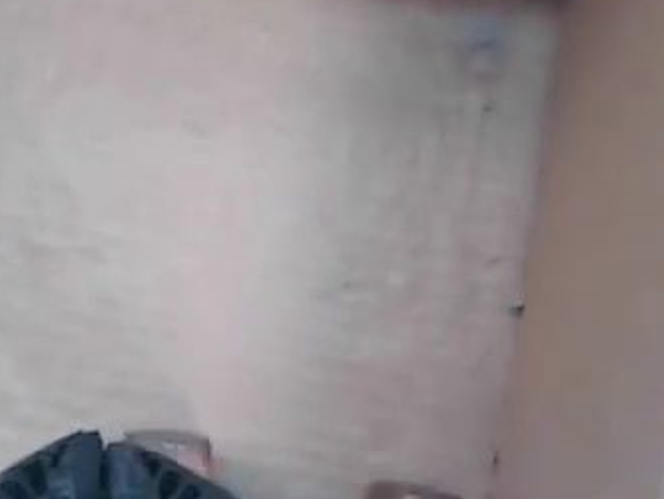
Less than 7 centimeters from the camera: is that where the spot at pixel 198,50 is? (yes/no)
No
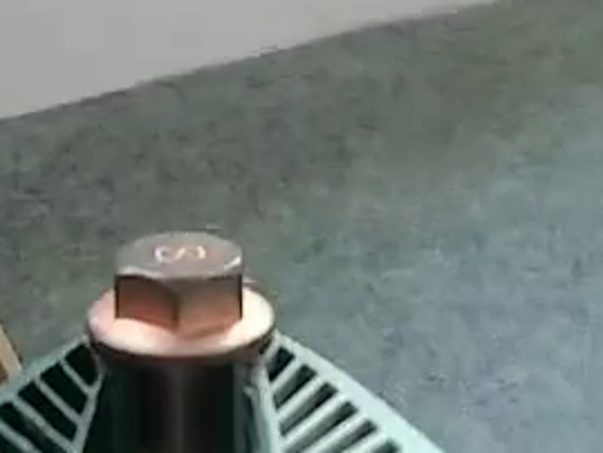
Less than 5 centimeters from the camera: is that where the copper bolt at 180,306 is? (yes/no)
No
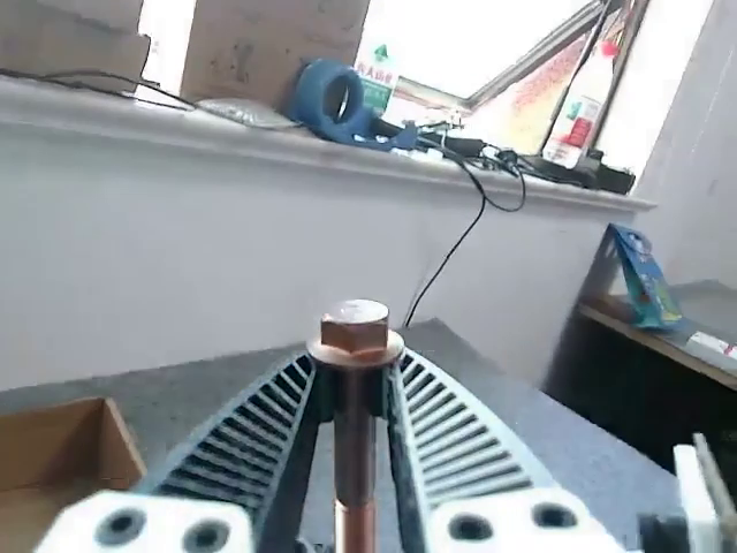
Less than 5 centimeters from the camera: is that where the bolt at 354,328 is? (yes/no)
No
